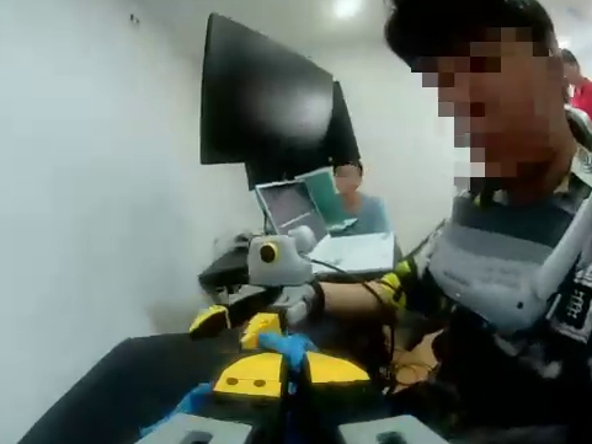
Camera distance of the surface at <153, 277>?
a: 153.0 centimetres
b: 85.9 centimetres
b
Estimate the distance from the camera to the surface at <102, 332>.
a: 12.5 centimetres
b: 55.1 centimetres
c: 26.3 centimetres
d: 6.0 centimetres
b
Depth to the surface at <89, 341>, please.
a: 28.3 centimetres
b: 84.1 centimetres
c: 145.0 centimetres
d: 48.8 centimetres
d
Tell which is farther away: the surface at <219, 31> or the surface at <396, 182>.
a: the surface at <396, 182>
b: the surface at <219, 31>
a
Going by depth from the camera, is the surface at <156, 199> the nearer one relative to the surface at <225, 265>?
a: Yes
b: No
a
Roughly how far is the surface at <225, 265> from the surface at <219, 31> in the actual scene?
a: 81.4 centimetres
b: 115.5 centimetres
b
